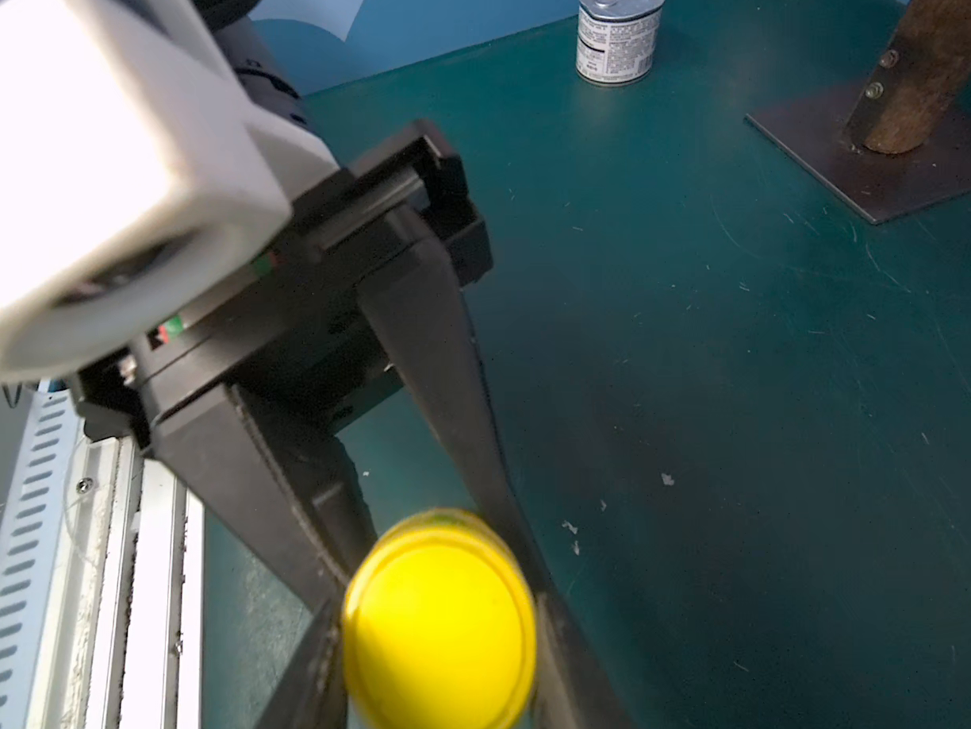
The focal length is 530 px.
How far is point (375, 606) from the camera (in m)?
0.083
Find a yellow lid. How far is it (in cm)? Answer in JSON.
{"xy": [436, 603], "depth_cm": 8.3}
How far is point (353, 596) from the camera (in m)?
0.085
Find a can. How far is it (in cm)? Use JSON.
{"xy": [621, 4], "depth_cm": 49.6}
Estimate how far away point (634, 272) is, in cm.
38.6
